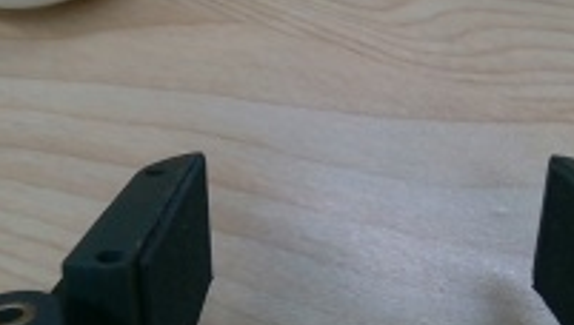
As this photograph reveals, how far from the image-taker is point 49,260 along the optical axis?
127 millimetres

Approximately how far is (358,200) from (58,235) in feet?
0.203

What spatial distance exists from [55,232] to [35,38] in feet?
0.181

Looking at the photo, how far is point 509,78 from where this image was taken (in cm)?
13.9

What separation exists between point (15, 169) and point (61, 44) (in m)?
0.035

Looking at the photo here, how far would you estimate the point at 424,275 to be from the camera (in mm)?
118

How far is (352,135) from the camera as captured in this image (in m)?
0.135

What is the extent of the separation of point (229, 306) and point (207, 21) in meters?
0.073

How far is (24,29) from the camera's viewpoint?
0.159m

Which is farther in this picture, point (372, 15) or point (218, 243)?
point (372, 15)

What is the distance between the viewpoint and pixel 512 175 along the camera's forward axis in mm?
127

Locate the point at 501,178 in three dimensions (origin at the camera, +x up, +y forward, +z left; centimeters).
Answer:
(-0.3, 12.7, -4.5)

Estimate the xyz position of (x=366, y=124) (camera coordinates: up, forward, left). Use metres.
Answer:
(0.008, 0.136, -0.018)

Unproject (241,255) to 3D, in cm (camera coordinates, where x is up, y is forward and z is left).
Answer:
(-1.9, 12.4, 0.9)

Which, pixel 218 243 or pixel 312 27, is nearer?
pixel 218 243

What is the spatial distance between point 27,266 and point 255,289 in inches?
1.83

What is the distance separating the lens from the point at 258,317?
0.117 meters

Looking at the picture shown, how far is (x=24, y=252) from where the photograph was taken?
128 mm

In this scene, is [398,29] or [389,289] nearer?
[389,289]

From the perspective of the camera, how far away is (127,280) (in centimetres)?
7.0
